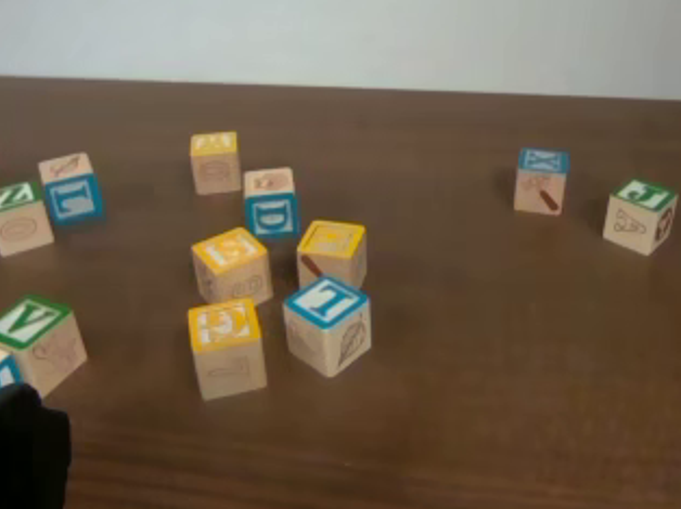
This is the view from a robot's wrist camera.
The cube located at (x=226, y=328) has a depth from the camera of thirty-two centimetres.
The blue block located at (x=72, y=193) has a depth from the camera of forty-four centimetres.
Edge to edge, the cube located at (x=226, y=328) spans three centimetres.
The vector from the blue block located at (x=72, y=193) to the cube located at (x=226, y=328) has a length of nineteen centimetres.
